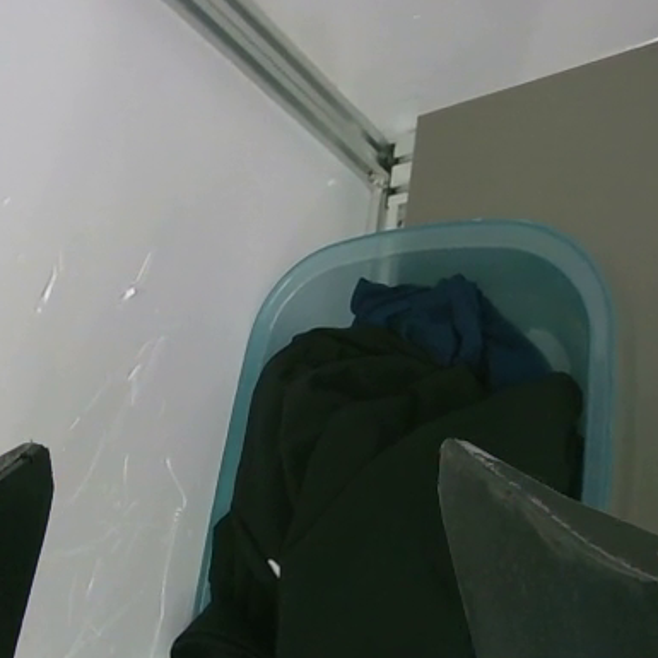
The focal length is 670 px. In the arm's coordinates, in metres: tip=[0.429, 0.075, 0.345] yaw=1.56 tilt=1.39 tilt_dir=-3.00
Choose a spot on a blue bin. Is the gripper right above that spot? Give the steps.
Blue bin: at (534, 274)
Where the gripper would land: (619, 606)
Offset right in the image ≈ 0.011 m (measured parallel to the ground, though from here the point appears left of the landing spot)
Offset up in the image ≈ 0.180 m
Image right, in the arm's axes = (cos(yaw), sin(yaw)) = (cos(1.56), sin(1.56)) = (0.011, 1.000)
Image up, in the arm's axes = (-sin(yaw), cos(yaw)) = (-1.000, 0.011)
Move = offset right * image right + offset up * image up = 0.011 * (0.011, 1.000) + 0.180 * (-1.000, 0.011) = (-0.180, 0.013) m
Target = tip + move = (0.429, 0.075) + (-0.180, 0.013) = (0.249, 0.088) m
Distance to move = sqrt((-0.180)^2 + 0.013^2) = 0.180 m
Lined up (within 0.02 m)? 0.180 >= 0.02, so no
